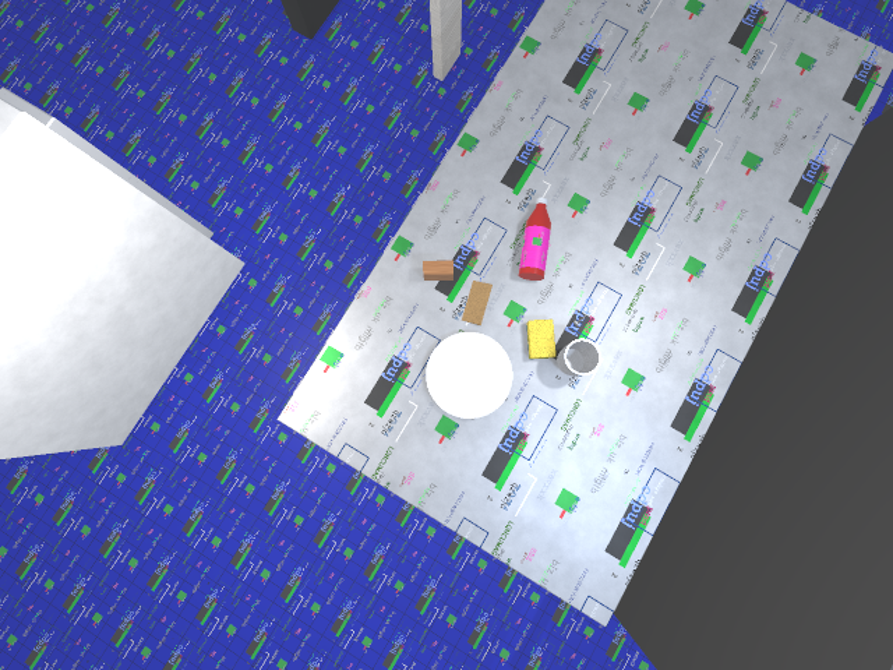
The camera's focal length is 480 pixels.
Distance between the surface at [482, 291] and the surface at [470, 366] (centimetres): 19.1
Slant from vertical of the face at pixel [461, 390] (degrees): 89
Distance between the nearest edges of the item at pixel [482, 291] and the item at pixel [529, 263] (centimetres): 6.7
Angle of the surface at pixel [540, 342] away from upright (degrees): 90
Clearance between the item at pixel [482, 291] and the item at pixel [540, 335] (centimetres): 10.7
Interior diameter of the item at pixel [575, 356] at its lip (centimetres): 7.3
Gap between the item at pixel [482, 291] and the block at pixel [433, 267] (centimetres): 4.8
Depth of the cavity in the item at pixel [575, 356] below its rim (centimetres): 10.2
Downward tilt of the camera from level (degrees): 82
